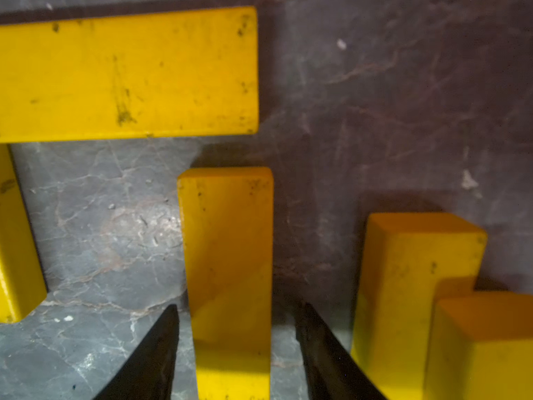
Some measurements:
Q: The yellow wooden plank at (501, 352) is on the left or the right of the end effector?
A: right
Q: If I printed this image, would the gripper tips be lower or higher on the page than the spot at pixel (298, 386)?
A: higher
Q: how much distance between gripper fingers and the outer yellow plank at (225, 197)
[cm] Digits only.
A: 5.3
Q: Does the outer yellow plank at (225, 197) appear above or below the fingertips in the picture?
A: above
